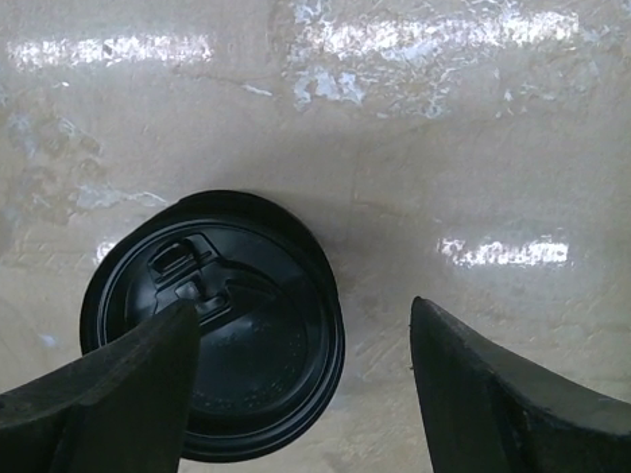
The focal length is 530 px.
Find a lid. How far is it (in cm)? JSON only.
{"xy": [231, 252], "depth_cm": 19.3}
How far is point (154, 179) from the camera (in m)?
0.242
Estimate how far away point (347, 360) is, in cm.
25.4
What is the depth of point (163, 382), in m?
0.114
